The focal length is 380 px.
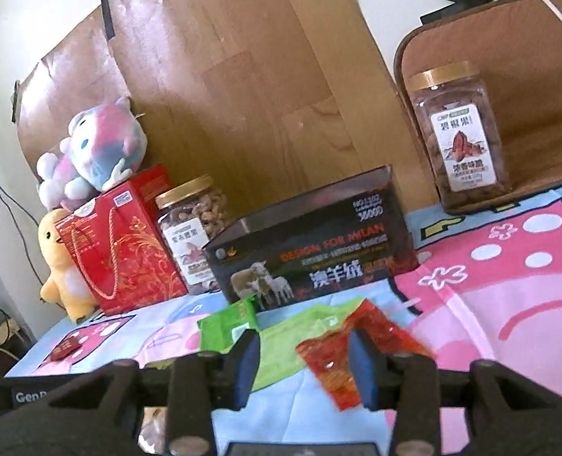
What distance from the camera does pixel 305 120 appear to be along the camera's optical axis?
1.780 feet

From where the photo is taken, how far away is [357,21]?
1.531 ft

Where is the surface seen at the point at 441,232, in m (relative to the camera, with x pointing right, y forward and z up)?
(0.167, 0.373, -0.004)

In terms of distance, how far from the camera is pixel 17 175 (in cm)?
75.2

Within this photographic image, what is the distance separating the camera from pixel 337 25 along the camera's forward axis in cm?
47.6

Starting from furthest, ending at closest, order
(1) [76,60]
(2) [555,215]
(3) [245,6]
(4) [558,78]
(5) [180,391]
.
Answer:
(1) [76,60] → (3) [245,6] → (4) [558,78] → (2) [555,215] → (5) [180,391]

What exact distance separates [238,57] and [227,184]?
8.07 inches

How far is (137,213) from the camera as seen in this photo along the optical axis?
0.519 m

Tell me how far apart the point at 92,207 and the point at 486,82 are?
23.36 inches

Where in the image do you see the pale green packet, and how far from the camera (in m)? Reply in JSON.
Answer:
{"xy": [292, 349], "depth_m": 0.279}

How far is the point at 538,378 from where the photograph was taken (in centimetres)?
15.2

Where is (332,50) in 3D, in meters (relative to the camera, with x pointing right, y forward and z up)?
(0.070, 0.492, 0.251)

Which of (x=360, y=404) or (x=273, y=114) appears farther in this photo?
(x=273, y=114)

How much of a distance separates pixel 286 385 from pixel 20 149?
83.1 cm

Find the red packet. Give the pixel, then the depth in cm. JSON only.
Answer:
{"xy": [333, 369], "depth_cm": 23.8}

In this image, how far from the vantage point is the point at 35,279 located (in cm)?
78.9

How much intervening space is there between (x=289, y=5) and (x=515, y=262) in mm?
447

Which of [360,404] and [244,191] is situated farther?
[244,191]

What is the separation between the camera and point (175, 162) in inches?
24.59
